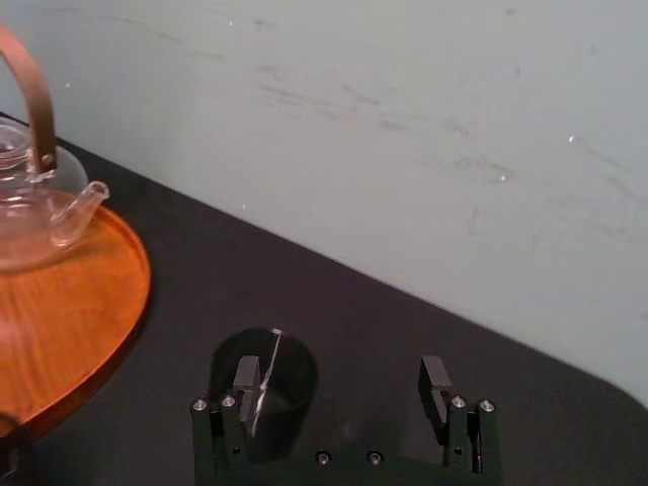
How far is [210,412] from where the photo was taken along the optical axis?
0.486 ft

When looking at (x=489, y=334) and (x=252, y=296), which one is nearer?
(x=252, y=296)

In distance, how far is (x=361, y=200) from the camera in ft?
1.434

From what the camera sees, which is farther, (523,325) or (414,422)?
(523,325)

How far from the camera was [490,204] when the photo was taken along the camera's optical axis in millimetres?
388

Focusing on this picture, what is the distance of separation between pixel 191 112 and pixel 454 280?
0.360 metres

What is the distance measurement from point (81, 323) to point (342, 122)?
0.297m

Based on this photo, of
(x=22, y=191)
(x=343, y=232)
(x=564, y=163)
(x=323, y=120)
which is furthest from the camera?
(x=343, y=232)

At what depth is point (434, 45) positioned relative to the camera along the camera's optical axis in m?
0.351

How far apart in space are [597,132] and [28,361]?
0.466 m

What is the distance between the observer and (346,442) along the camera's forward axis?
0.276 metres

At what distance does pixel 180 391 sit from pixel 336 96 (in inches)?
11.95

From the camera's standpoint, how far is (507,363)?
0.393 m

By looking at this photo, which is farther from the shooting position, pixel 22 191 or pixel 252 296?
pixel 252 296

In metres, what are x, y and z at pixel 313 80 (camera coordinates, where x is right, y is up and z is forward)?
(-0.013, 0.171, 0.403)

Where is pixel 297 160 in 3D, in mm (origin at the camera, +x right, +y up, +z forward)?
(-32, 99, 445)

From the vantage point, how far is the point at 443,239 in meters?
0.421

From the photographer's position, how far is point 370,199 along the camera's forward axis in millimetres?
433

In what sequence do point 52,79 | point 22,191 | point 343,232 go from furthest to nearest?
point 52,79 → point 343,232 → point 22,191

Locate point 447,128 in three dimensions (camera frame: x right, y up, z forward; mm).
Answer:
(114, 114, 375)

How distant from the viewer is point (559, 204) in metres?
0.366

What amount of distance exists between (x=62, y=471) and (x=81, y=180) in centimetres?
23.4

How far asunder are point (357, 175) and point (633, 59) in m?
0.246
